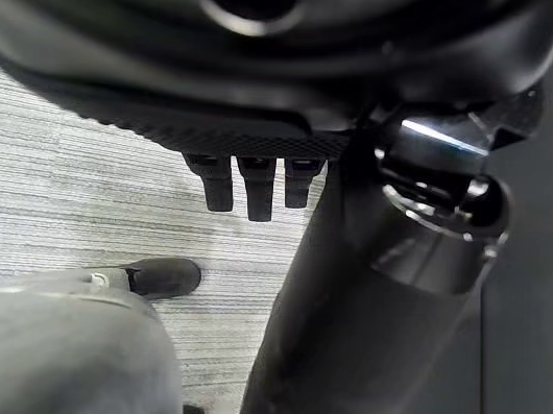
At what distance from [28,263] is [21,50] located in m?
0.596

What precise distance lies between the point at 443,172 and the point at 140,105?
0.216 ft

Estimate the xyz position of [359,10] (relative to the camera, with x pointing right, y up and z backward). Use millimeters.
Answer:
(13, 30, -49)

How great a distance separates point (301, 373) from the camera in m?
0.095

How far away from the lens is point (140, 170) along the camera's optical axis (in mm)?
586

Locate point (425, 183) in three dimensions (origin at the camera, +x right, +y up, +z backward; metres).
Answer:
(0.034, 0.005, -0.070)

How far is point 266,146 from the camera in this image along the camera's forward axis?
7.8 cm

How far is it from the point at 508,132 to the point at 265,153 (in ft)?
0.181

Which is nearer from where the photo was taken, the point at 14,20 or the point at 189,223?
the point at 14,20

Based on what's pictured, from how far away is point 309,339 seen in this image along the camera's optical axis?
0.092 m

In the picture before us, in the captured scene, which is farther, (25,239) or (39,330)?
(25,239)

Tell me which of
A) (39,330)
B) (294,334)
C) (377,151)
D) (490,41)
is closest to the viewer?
(490,41)

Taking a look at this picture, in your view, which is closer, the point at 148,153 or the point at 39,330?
the point at 39,330

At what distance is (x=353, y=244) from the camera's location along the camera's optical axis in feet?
0.244

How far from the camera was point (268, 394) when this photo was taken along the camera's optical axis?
0.343ft

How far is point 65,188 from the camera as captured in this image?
21.66 inches

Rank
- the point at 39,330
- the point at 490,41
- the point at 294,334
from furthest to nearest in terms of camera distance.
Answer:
1. the point at 39,330
2. the point at 294,334
3. the point at 490,41

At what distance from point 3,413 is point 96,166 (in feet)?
1.754

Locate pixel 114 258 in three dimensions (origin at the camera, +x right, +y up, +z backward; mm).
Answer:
(-277, -88, -563)

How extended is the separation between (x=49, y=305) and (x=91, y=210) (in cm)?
42.9

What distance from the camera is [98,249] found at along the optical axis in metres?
0.557

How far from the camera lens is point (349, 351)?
0.273 feet

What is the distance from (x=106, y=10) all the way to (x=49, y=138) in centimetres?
61.4
